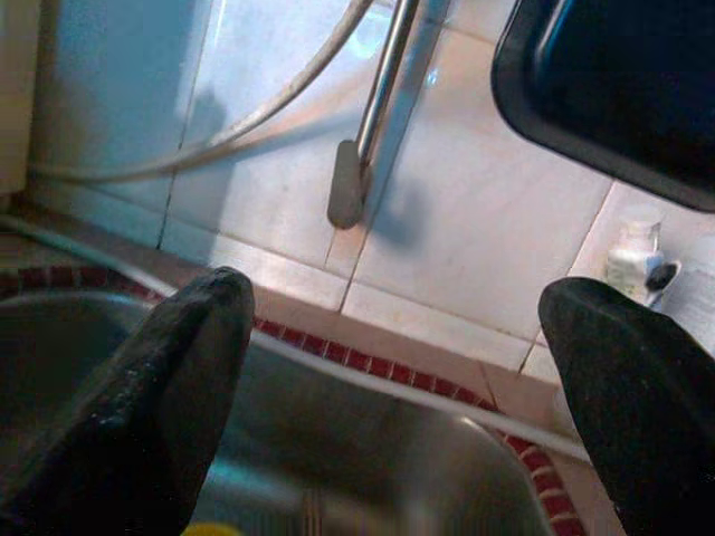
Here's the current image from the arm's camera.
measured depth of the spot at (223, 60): 399 millimeters
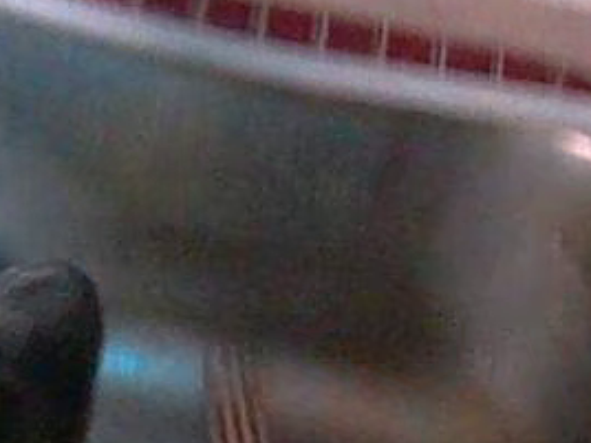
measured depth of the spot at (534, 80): 284 millimeters
